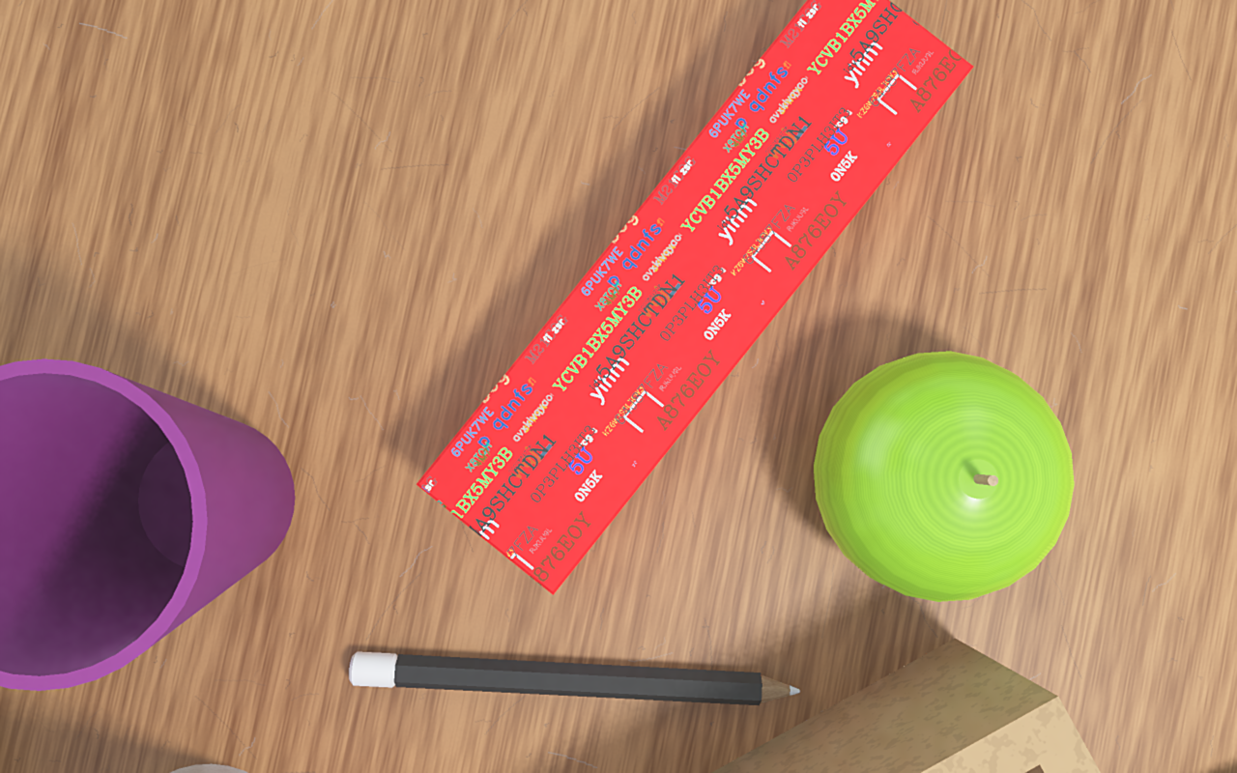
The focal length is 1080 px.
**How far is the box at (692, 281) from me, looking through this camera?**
Around 296 millimetres

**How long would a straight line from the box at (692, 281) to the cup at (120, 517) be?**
Around 178 millimetres

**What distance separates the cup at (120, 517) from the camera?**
Around 312 millimetres

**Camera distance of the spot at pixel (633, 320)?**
Around 296 millimetres

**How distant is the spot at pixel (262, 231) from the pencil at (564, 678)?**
Around 163 millimetres

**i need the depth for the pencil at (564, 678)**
Around 316 millimetres

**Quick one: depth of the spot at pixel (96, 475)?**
Around 299 millimetres

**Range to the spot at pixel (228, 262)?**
Around 330 millimetres

